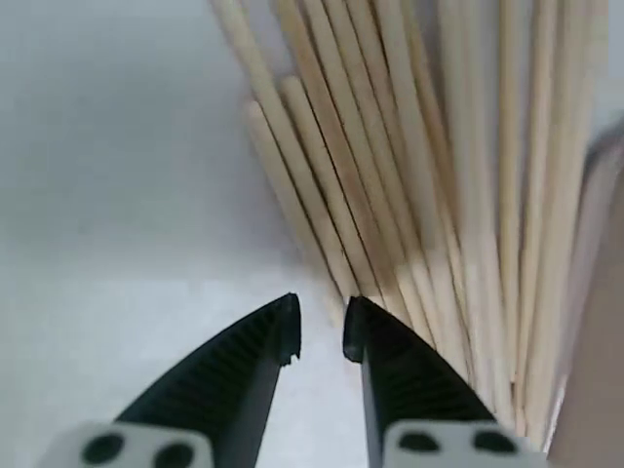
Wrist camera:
The distance of the loose chopsticks at (390, 195) from the spot at pixel (307, 431) is about 8.9 centimetres.
The range from the camera to the loose chopsticks at (390, 195) is 13.8 centimetres.
The estimated depth of the spot at pixel (307, 431) from the camera is 15.8 centimetres.
The z-distance from the camera to the spot at pixel (148, 329) is 13.9 centimetres.
In this image, the depth of the spot at pixel (573, 169) is roughly 14.2 centimetres.
Taking depth into account, the spot at pixel (148, 329) and the spot at pixel (573, 169) are 14.5 centimetres apart.
